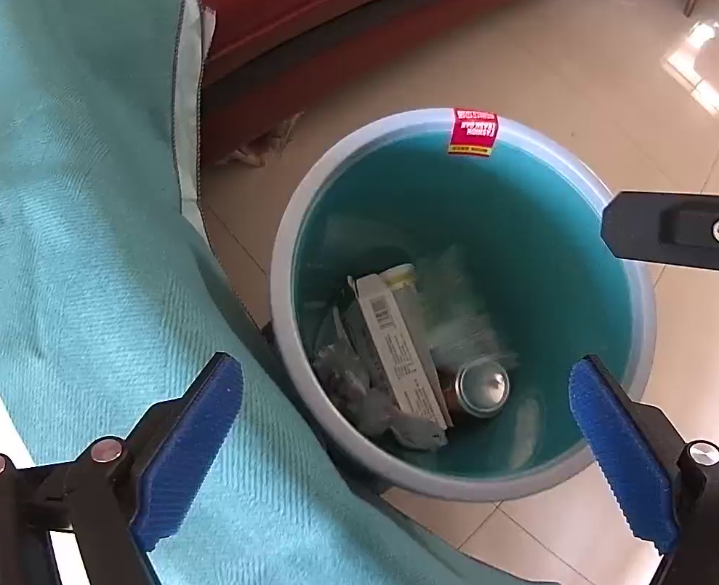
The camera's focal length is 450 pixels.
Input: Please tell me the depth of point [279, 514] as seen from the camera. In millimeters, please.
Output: About 136 millimeters
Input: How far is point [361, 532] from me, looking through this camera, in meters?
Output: About 0.139 meters
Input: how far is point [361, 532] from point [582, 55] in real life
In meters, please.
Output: About 1.151 meters
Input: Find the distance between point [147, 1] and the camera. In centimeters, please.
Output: About 29.1 centimeters
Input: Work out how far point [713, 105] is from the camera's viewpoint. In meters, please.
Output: About 0.932 meters
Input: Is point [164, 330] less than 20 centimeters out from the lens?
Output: Yes
